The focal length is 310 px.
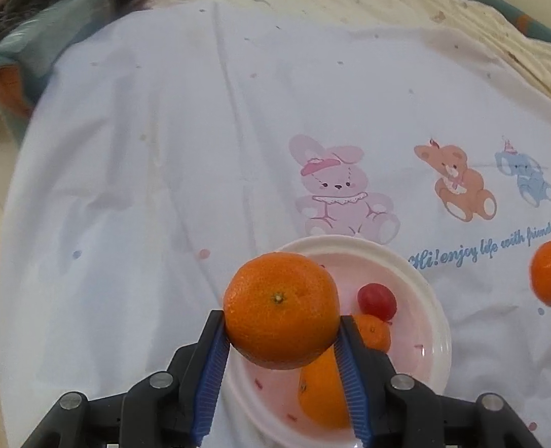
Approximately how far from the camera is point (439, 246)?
306mm

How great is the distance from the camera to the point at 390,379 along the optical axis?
7.4 centimetres

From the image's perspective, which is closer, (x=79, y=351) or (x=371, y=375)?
(x=371, y=375)

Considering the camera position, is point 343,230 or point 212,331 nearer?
point 212,331

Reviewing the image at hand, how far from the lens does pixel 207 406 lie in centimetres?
7.5

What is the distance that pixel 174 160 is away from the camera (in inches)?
13.59

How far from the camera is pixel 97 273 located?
0.255 m

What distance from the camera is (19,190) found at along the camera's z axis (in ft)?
0.823

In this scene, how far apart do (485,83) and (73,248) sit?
2.695ft

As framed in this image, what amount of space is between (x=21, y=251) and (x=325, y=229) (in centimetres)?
32.7

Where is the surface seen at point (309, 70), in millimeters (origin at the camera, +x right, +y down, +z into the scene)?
(56, -260, 481)

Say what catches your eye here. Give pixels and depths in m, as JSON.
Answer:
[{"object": "pink plate", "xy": [439, 324], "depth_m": 0.247}, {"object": "red tomato", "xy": [376, 301], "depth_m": 0.258}, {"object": "small mandarin", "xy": [375, 330], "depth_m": 0.233}, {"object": "white bedsheet", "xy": [178, 146], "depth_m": 0.357}]

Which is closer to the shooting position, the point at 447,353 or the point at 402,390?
the point at 402,390

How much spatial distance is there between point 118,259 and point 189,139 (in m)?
0.173

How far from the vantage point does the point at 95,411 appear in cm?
6.3

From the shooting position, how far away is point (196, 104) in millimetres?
399

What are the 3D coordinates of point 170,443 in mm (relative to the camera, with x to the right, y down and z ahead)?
(-27, 54, 61)

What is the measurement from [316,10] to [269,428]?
3.001 ft
